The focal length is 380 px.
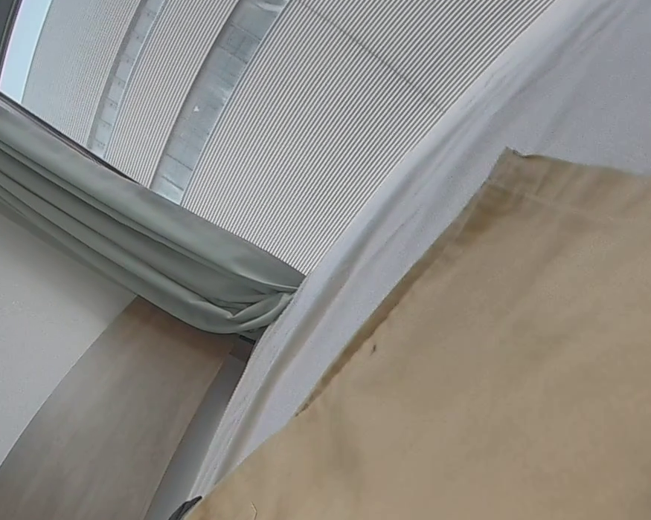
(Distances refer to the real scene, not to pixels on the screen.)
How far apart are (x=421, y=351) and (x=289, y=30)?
1.183 metres

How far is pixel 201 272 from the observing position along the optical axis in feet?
4.311

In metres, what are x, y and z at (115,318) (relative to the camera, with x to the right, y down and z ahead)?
(-0.699, 0.157, 1.265)

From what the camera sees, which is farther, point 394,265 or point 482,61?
point 482,61

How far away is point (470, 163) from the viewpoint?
0.329m

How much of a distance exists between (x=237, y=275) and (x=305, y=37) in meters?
0.739

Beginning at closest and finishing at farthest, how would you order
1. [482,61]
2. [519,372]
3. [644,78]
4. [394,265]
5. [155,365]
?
[519,372], [644,78], [394,265], [482,61], [155,365]

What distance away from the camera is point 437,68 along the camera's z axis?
1027 mm

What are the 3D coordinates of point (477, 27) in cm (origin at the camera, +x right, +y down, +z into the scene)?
(35.7, -64.9, 95.5)

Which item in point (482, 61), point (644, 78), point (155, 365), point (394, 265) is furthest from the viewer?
point (155, 365)

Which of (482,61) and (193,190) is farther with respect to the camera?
(193,190)

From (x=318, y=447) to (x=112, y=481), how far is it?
98.7 centimetres

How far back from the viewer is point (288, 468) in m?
0.206

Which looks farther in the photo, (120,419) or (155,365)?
(155,365)

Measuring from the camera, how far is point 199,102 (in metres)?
1.220

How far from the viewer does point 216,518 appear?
273 mm

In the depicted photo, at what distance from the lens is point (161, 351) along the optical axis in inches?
49.27

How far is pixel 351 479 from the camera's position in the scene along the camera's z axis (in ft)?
0.435

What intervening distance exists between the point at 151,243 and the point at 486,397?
4.452 feet

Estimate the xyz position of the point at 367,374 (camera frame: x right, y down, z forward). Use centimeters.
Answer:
(2.0, 5.7, 19.2)

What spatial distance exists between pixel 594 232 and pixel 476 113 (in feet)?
1.456

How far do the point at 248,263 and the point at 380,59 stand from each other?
730 millimetres

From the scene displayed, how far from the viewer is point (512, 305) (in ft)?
0.389
